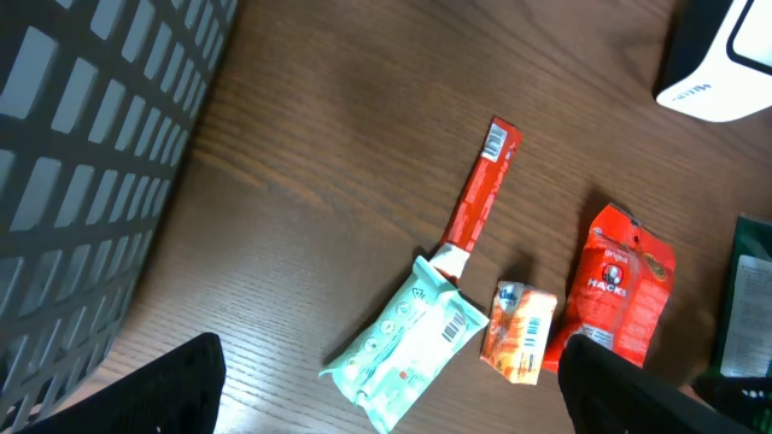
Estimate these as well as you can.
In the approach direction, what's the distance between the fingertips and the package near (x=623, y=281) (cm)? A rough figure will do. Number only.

20

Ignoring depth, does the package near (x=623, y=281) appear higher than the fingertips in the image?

yes

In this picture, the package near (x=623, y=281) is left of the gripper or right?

right

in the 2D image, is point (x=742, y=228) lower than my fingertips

no

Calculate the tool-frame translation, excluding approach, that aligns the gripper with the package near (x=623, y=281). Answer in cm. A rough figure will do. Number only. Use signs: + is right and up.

[20, -12]

